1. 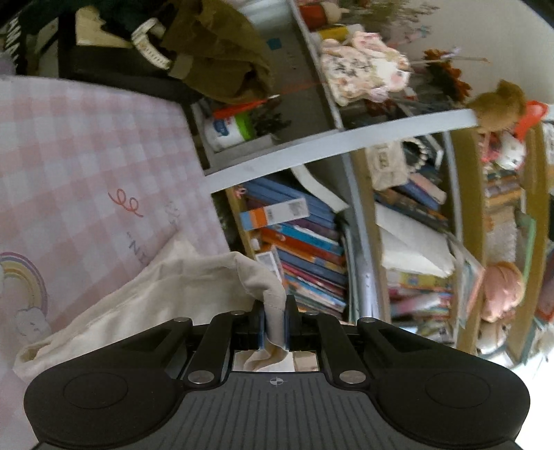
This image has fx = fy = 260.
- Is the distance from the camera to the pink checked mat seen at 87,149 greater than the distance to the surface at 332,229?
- nope
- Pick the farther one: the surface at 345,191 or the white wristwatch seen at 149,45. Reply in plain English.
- That would be the surface at 345,191.
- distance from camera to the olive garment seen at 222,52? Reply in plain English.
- The depth is 12.6 inches.
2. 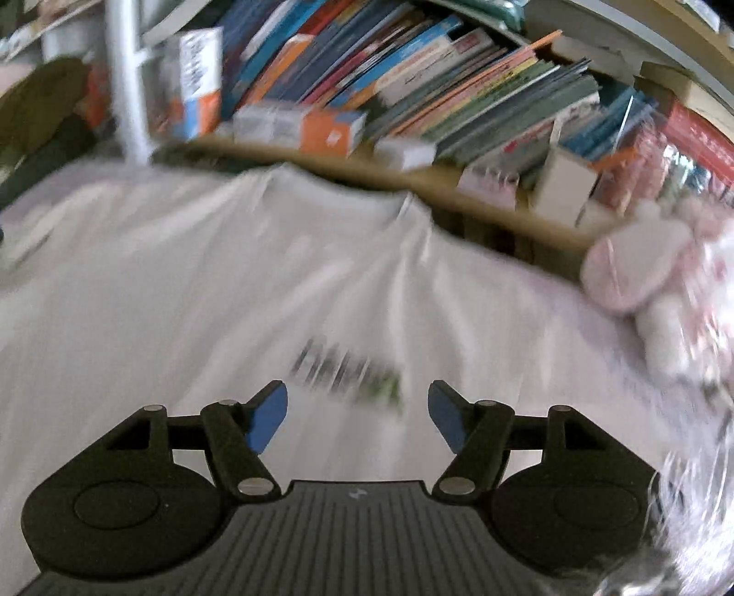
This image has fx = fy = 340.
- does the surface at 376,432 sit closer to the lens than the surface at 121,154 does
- yep
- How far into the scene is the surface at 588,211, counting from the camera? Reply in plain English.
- Around 11.5 inches.
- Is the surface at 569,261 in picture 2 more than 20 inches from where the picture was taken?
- nope
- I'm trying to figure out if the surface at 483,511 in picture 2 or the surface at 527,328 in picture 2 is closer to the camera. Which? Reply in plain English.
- The surface at 483,511 in picture 2 is closest.
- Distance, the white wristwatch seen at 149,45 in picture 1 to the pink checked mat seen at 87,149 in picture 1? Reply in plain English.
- It's about 7.5 inches.
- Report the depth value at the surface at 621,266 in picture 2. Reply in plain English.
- Its depth is about 9.9 inches.
